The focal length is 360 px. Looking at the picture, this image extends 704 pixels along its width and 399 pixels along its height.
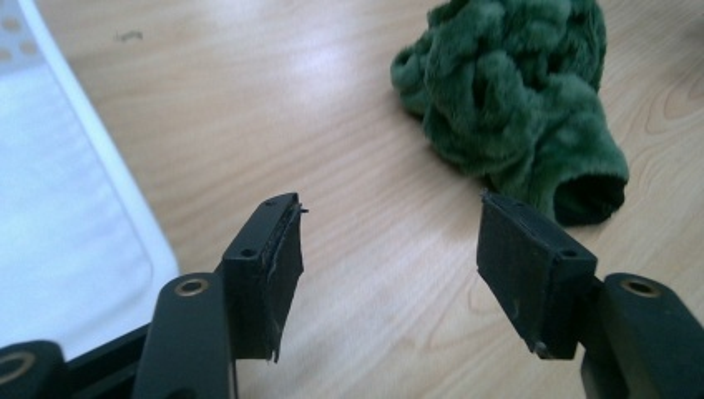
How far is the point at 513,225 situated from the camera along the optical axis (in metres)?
0.08

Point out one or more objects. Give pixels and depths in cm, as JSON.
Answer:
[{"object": "cloth", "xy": [513, 92], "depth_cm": 16.0}]

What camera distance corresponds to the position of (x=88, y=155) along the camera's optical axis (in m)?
0.20

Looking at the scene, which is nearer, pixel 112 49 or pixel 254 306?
pixel 254 306

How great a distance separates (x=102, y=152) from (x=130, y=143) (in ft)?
0.05

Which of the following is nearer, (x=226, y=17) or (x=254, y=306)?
(x=254, y=306)

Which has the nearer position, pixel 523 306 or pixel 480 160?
pixel 523 306

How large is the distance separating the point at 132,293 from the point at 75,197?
6.8cm

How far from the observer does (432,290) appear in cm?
16.8

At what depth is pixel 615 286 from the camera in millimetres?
64

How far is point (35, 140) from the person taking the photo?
0.20 m

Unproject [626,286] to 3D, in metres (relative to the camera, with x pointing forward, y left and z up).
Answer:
(0.065, -0.050, -0.016)

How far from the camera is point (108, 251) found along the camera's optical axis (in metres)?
0.17

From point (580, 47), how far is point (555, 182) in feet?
0.25

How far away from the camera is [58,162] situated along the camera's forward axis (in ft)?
0.64

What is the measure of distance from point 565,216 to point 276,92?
0.624 feet

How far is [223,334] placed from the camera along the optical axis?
0.06 metres

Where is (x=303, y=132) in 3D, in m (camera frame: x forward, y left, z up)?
(0.223, 0.029, 0.041)
